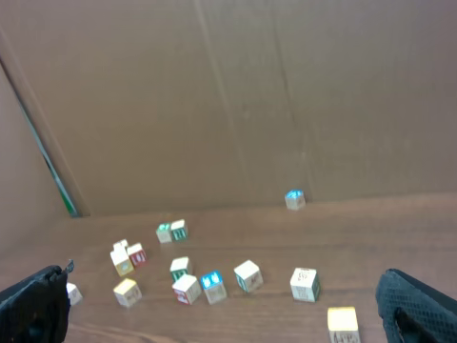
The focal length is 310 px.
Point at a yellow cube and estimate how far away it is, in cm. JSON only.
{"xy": [338, 313], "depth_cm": 35.4}
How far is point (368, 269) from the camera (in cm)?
44.4
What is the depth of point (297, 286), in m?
0.41
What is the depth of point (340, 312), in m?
0.35
